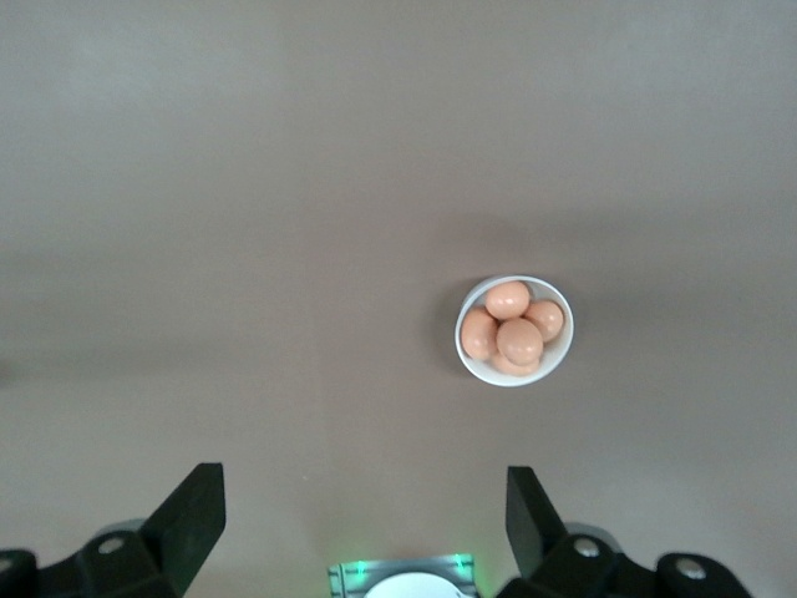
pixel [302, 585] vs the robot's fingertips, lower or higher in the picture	lower
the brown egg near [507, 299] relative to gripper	right: 4.5 inches, then up: 1.0 inches, then forward: 11.8 inches
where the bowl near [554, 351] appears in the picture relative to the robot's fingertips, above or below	above
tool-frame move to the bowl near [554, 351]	right: 6.7 inches, then down: 1.2 inches, then forward: 12.7 inches
